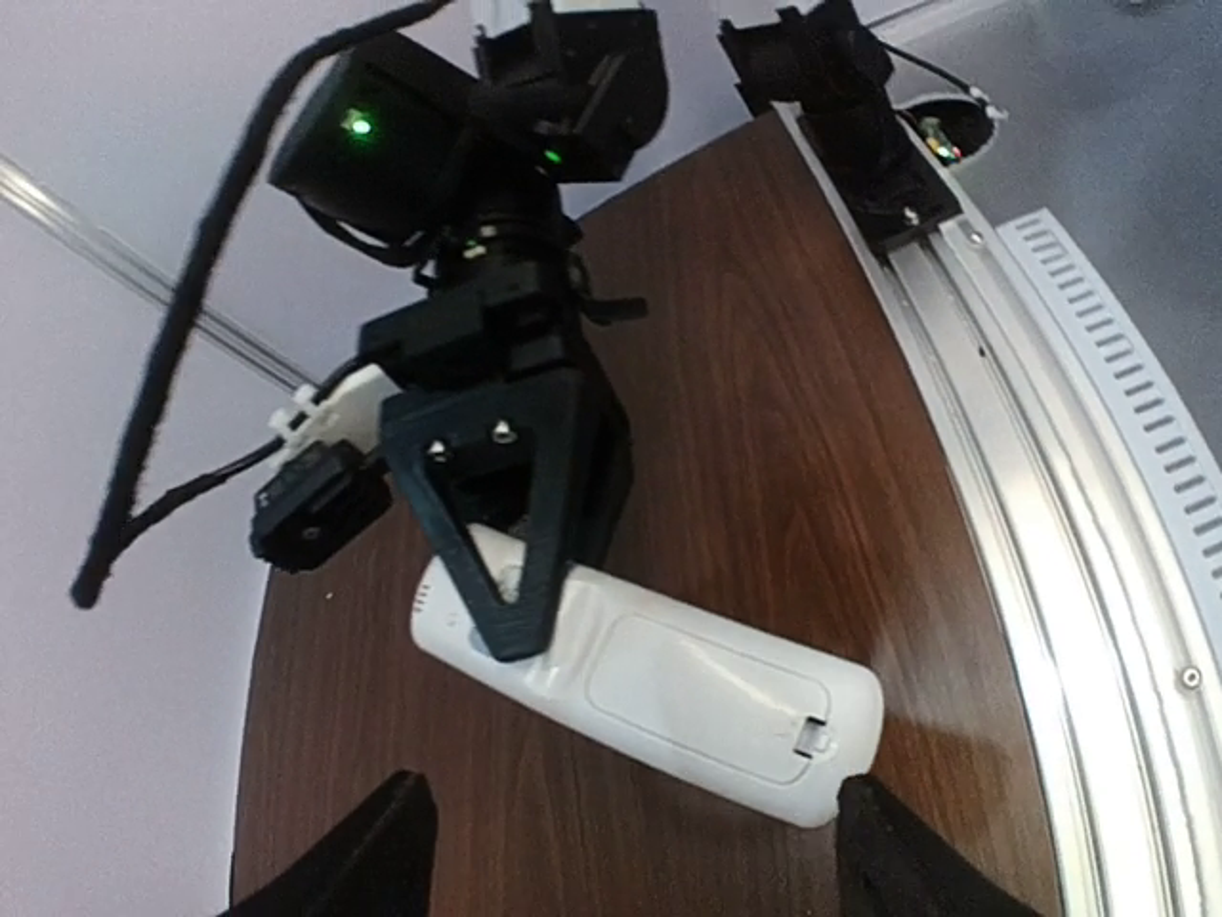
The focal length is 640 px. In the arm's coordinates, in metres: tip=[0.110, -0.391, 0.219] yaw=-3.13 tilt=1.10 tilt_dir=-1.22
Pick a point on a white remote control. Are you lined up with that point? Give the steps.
White remote control: pixel (757, 717)
Where the gripper would land, going straight down: (785, 817)
Offset right in the image ≈ -0.002 m
Offset up in the image ≈ 0.025 m
Image right, in the arm's axes = (cos(yaw), sin(yaw)) = (cos(-3.13), sin(-3.13)) = (-1.000, -0.012)
Image up, in the arm's axes = (-sin(yaw), cos(yaw)) = (0.012, -1.000)
Move = offset right × image right + offset up × image up = -0.002 × (-1.000, -0.012) + 0.025 × (0.012, -1.000) = (0.002, -0.025) m
Target = tip + move = (0.110, -0.391) + (0.002, -0.025) = (0.112, -0.416) m
Length of the move = √(0.002² + (-0.025)²) = 0.025 m
Lined up (within 0.02 m)? 0.025 ≥ 0.02, so no
